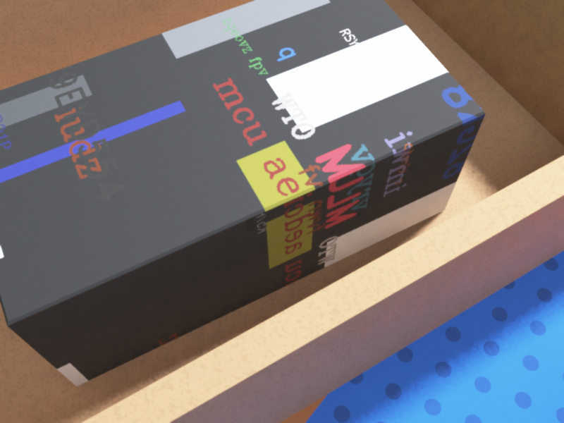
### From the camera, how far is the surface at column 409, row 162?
~208 millimeters

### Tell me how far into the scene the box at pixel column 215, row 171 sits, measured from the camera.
~194 millimeters

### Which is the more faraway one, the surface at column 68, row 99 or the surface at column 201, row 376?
the surface at column 68, row 99

